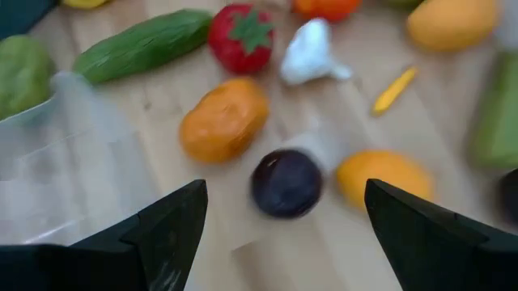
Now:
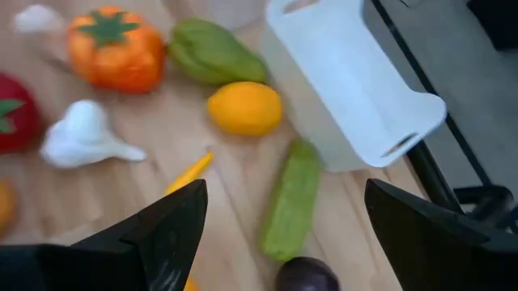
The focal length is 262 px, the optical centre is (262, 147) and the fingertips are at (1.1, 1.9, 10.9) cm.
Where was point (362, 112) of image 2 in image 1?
out of view
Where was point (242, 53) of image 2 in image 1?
out of view
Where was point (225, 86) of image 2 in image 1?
[424, 2]
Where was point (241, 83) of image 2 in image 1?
out of view
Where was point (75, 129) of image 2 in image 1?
[313, 43]
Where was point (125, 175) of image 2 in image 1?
[333, 93]
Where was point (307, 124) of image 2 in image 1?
out of view
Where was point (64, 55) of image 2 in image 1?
out of view
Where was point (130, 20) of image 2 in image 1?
out of view
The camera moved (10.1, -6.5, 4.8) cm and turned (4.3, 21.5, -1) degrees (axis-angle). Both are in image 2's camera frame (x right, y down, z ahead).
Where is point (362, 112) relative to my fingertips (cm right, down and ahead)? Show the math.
Match in image 1: out of view, so can't triangulate
Depth by eye: about 34.2 cm
Right of the camera = (x - centre x) * depth / focal length = (362 - 262) * 34.2 / 262 = 13.1 cm
Down from the camera = (y - centre y) * depth / focal length = (112 - 147) * 34.2 / 262 = -4.6 cm
From the fingertips = (right, down, depth) - fingertips = (13.1, -4.6, 34.2) - (1.1, 1.9, 10.9) = (12.0, -6.5, 23.3) cm
Between the fingers? no
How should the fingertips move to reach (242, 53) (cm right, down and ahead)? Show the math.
Match in image 1: out of view, so can't triangulate
Depth by eye: about 26.4 cm
Right of the camera = (x - centre x) * depth / focal length = (242 - 262) * 26.4 / 262 = -2.0 cm
Down from the camera = (y - centre y) * depth / focal length = (53 - 147) * 26.4 / 262 = -9.5 cm
From the fingertips = (right, down, depth) - fingertips = (-2.0, -9.5, 26.4) - (1.1, 1.9, 10.9) = (-3.1, -11.4, 15.5) cm
Between the fingers? no
